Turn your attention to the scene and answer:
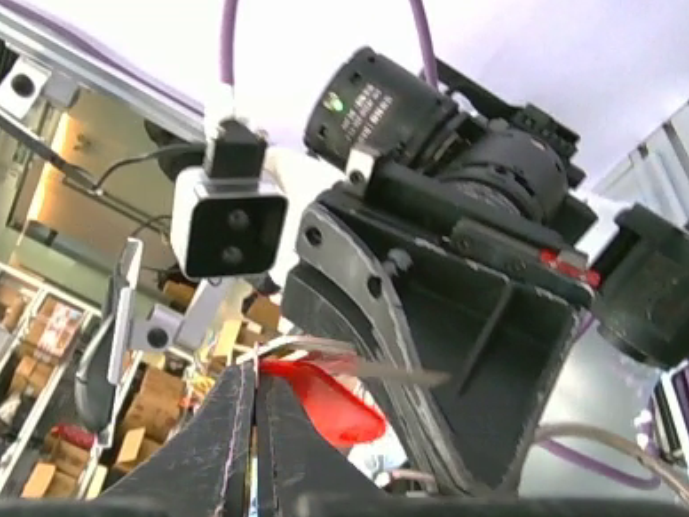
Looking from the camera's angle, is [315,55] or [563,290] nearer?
[563,290]

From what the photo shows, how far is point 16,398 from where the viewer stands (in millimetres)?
3315

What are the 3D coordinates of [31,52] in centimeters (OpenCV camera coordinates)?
(-31.3, -20.6, 67.7)

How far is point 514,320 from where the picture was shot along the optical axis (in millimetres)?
226

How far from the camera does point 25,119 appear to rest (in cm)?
68.4

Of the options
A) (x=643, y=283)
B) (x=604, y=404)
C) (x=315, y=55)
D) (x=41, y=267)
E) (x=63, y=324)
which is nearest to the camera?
(x=643, y=283)

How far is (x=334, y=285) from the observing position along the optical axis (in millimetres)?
257

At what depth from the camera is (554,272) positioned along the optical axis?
0.746 ft

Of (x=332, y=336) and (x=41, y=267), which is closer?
(x=332, y=336)

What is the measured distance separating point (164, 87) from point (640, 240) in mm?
490

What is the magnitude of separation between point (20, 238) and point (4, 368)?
3.121 feet

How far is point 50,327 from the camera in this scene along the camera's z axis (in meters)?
3.539

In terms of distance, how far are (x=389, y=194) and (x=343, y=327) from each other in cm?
5.0

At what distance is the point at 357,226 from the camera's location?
0.243 metres

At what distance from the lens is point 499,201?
0.277m

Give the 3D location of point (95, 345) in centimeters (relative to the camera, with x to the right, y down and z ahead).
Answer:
(-20.7, 7.2, 55.6)

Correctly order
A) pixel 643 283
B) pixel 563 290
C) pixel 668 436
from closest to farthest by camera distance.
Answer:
pixel 563 290, pixel 643 283, pixel 668 436

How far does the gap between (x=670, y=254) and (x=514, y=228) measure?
7.79 inches

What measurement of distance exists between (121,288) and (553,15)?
1.493 ft

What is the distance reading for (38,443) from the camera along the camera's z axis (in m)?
3.251

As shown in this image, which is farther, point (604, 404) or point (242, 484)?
point (604, 404)

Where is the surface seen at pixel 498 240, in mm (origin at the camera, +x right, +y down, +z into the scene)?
(49, -5, 235)

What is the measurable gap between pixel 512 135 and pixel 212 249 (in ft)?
0.483
